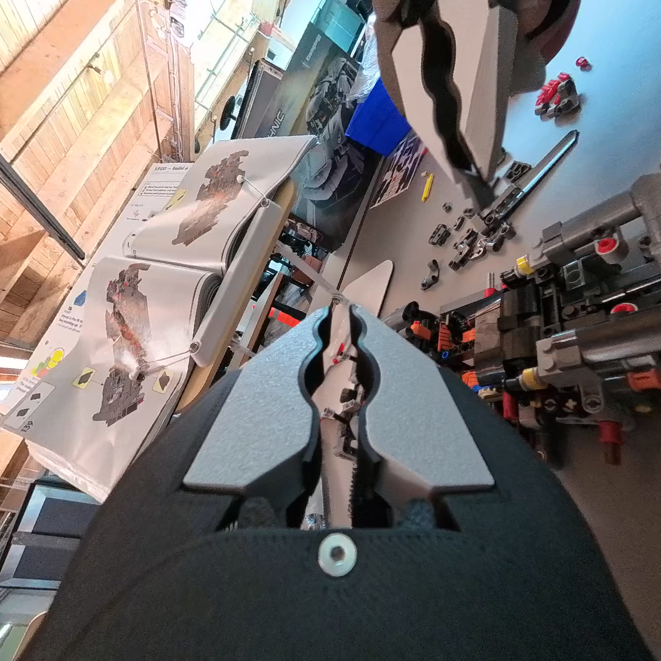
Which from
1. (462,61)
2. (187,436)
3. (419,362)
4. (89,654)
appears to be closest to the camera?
(89,654)

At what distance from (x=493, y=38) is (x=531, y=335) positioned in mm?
129

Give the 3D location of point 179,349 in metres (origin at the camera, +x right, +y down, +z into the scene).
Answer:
(-0.163, 0.022, 0.338)

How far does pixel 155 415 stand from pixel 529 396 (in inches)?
13.17

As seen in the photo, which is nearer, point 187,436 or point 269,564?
point 269,564

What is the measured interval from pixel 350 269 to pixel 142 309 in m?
0.342

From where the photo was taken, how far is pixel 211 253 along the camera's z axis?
14.23 inches

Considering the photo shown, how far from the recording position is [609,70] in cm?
22.1

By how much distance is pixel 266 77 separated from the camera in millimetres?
905

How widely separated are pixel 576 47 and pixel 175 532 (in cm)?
42.0

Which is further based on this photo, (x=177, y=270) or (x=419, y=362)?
(x=177, y=270)

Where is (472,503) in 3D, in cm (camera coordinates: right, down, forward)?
(2.8, 3.4, 5.8)

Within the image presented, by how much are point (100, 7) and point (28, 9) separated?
2.316 ft

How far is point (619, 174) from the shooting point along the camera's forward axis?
17.9cm

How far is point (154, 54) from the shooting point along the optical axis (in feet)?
15.112

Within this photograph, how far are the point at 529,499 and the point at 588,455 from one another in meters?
0.108

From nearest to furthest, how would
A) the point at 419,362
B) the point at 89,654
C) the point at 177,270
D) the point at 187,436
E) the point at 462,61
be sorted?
the point at 89,654 → the point at 187,436 → the point at 419,362 → the point at 462,61 → the point at 177,270

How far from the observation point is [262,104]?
3.047 feet

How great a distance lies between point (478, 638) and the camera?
39 millimetres

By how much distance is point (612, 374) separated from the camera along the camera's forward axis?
115 millimetres

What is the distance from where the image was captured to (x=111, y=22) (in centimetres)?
381.7

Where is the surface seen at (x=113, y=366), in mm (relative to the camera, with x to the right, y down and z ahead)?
(-255, 44, 370)
